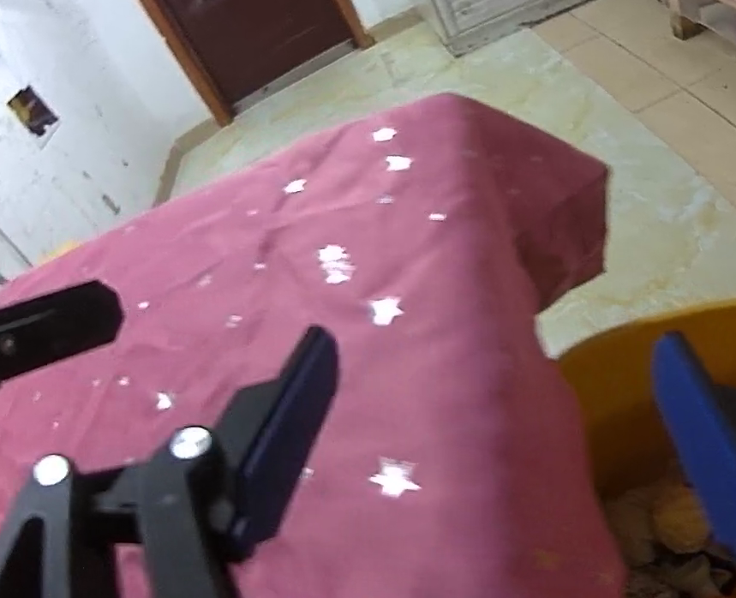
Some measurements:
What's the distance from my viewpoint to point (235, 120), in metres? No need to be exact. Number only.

2.60

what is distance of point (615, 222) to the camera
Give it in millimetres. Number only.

1109

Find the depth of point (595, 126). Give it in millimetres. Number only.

1317

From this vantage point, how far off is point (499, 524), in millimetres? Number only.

149

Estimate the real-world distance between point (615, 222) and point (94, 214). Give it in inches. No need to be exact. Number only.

71

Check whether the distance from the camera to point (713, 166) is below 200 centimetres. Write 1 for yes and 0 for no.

1

